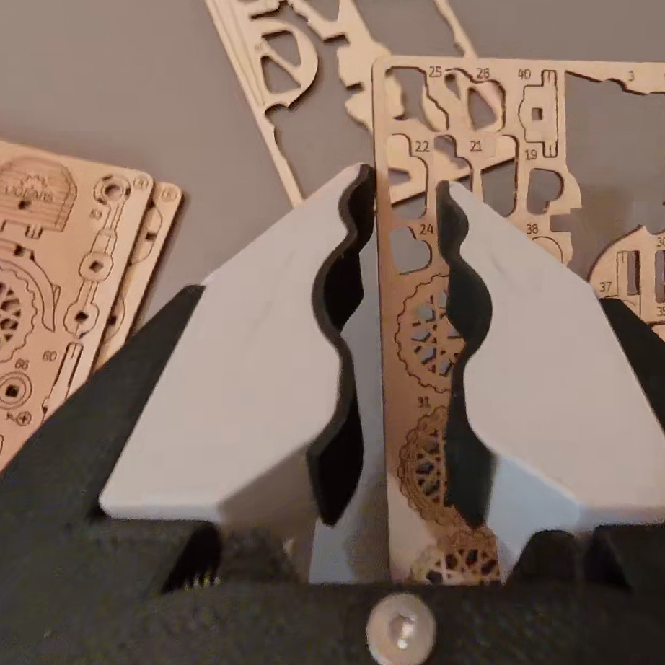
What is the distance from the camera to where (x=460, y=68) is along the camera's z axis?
0.170m

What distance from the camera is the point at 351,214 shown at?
0.116 m

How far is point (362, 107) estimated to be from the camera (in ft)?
0.675

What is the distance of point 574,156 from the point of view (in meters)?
0.207

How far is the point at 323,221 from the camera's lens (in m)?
0.112

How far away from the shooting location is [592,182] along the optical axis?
0.673 ft

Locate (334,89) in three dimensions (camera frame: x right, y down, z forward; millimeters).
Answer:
(1, -94, 210)

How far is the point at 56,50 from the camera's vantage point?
0.691 feet

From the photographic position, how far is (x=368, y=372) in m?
0.193

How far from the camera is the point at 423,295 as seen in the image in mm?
154

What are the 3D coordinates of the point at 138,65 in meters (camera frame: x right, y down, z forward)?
(-0.070, -0.100, 0.210)
